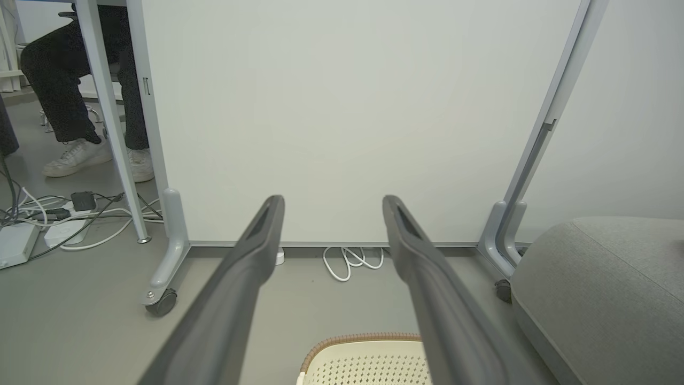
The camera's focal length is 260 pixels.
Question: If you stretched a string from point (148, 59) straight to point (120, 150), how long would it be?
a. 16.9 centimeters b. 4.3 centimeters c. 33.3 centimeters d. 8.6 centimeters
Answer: c. 33.3 centimeters

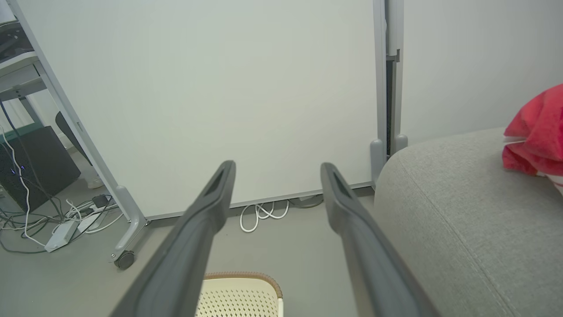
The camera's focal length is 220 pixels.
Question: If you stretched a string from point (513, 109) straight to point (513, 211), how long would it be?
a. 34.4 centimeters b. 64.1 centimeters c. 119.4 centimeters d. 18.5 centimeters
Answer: b. 64.1 centimeters

